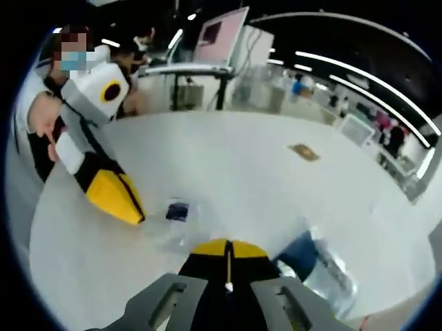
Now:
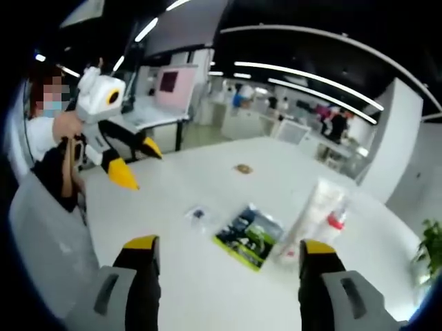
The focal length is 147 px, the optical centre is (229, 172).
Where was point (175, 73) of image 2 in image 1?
[218, 24]
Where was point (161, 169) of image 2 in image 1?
[168, 126]
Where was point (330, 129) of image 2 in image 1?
[388, 140]
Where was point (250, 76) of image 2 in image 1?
[311, 70]
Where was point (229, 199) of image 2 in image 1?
[271, 203]
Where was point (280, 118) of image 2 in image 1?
[341, 115]
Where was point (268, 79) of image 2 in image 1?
[330, 76]
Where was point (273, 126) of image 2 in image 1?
[335, 121]
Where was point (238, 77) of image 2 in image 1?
[299, 69]
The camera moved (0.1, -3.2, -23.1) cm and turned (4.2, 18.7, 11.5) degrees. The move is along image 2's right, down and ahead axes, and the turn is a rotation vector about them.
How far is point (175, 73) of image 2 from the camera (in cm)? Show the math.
Match in image 1: (218, 24)
Lens distortion: too large to triangulate
Depth ≈ 56.2 cm
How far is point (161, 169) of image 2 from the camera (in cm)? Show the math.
Match in image 1: (168, 126)
Lens distortion: too large to triangulate
Depth ≈ 45.9 cm
